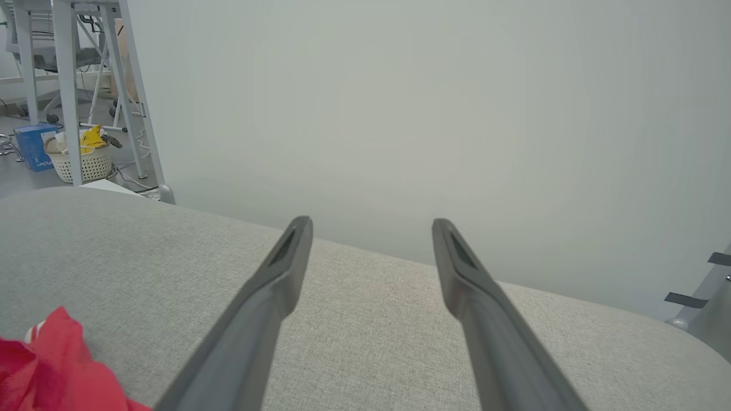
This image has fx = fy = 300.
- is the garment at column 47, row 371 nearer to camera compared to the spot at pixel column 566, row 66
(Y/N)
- Y
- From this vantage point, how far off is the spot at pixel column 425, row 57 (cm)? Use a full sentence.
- In camera coordinates, the spot at pixel column 425, row 57 has a depth of 47 centimeters.
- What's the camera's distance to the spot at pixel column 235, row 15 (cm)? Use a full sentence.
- The spot at pixel column 235, row 15 appears at a camera distance of 54 centimeters.
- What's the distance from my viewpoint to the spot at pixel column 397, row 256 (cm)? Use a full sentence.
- The spot at pixel column 397, row 256 lies at roughly 65 centimeters from the camera.
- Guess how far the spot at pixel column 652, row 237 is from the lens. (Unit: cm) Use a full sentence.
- From the lens, the spot at pixel column 652, row 237 is about 49 centimeters away.
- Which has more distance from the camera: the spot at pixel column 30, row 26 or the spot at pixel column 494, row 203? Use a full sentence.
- Between the spot at pixel column 494, row 203 and the spot at pixel column 30, row 26, the object deeper in the scene is the spot at pixel column 30, row 26.
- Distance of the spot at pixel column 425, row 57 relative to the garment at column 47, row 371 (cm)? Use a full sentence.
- A straight line from the garment at column 47, row 371 to the spot at pixel column 425, row 57 would be 54 centimeters long.
